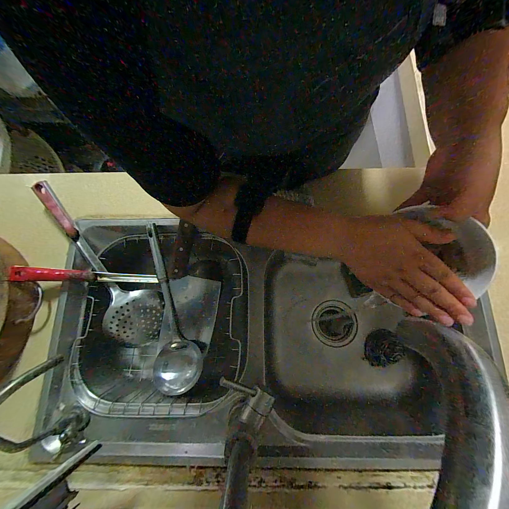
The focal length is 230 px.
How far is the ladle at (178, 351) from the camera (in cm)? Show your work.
Edge pixels: (154, 224), (161, 393)
Actual size ≈ 32.0 cm
Apparent size = √((161 − 154)² + (393 − 224)²) = 169 px
Depth = focal length × actual size ÷ apparent size = 230 × 32.0 ÷ 169 = 43.6 cm
